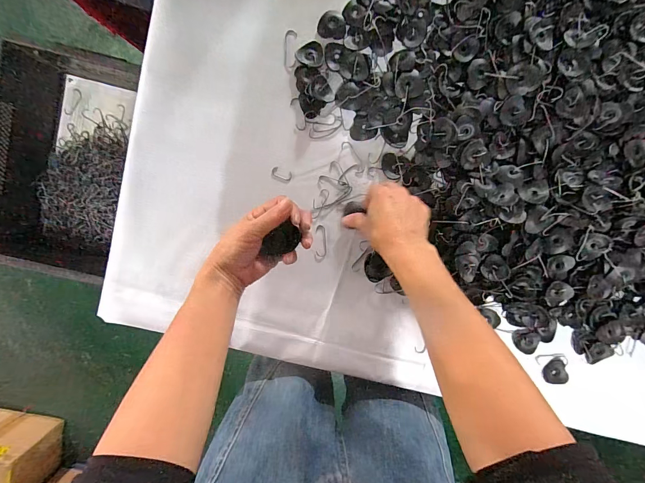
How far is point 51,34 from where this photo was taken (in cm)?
98.5

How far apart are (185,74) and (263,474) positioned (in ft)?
1.52

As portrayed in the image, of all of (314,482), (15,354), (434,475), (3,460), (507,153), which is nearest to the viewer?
(314,482)

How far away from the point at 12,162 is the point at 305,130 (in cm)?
47.7

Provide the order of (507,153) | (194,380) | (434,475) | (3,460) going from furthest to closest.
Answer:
(3,460) > (507,153) > (434,475) > (194,380)

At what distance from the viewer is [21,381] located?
1.09m

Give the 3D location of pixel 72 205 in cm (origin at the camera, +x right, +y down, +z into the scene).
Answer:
(-43.8, -6.4, 58.1)

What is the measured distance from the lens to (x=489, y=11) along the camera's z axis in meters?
0.40

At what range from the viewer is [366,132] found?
43.6 cm

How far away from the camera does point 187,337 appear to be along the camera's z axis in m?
0.30

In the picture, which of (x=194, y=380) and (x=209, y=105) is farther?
(x=209, y=105)

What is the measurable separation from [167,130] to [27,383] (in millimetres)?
1187

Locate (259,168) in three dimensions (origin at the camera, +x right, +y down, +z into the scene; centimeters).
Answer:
(-8.4, -9.7, 44.0)

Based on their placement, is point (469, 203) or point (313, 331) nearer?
point (469, 203)

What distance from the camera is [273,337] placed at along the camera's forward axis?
463 millimetres

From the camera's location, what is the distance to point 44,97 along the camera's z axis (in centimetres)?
55.6

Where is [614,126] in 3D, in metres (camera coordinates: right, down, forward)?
(0.366, -0.145, 0.415)

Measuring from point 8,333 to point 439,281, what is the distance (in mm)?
1414

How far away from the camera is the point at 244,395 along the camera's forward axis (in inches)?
18.10

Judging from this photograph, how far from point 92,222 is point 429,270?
0.58 meters

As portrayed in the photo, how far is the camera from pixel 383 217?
0.36 meters

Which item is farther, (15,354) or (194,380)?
(15,354)

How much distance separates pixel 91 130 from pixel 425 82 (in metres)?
0.57
